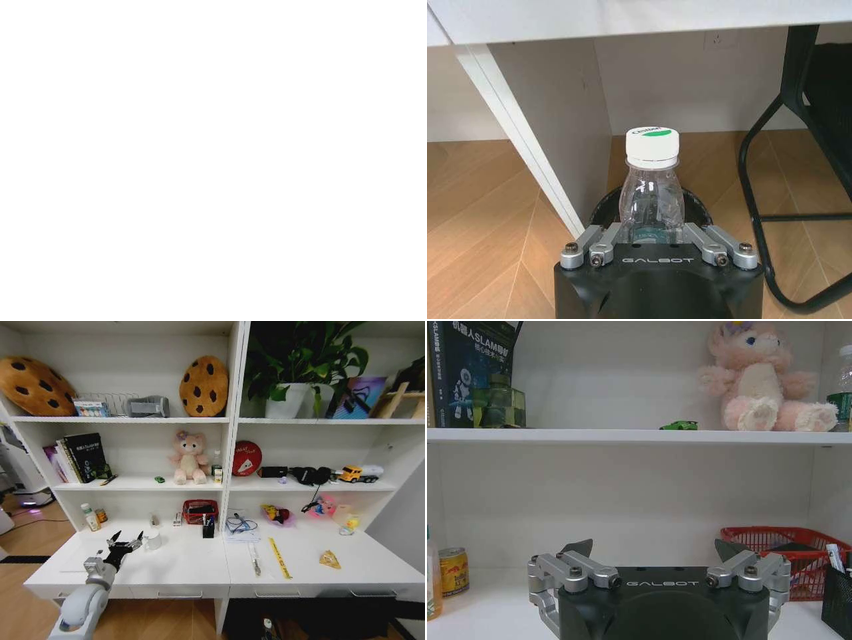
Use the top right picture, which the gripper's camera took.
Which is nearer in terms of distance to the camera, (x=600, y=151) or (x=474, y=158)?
(x=600, y=151)

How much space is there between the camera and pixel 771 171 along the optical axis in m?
0.91

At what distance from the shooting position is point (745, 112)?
0.96m

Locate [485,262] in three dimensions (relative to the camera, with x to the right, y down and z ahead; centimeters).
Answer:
(-44.4, 29.8, 75.4)

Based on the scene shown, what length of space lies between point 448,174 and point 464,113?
0.23 meters

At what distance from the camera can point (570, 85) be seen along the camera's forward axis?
1.731 ft

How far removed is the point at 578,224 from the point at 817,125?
20.72 inches

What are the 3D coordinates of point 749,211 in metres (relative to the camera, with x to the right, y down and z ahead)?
(0.350, 0.154, 0.800)

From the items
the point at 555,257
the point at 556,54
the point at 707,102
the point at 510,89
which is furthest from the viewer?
the point at 707,102

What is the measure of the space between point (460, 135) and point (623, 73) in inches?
28.94

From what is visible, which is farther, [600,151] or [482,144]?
[482,144]

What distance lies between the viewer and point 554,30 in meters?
0.24

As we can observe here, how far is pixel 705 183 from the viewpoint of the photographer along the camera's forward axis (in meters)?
0.89

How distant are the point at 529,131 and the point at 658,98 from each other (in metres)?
0.63

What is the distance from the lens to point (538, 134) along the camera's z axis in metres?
0.37

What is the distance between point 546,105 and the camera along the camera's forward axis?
40.2cm

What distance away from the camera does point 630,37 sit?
2.452 feet

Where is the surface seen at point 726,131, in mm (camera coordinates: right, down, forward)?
(357, -119, 1029)

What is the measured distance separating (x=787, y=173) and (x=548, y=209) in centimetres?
81.9

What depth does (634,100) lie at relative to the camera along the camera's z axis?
918 mm

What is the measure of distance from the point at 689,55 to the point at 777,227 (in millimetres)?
583

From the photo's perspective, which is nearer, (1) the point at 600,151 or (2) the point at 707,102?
(1) the point at 600,151

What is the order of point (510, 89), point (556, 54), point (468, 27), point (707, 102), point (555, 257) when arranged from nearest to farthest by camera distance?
point (468, 27) → point (510, 89) → point (556, 54) → point (555, 257) → point (707, 102)
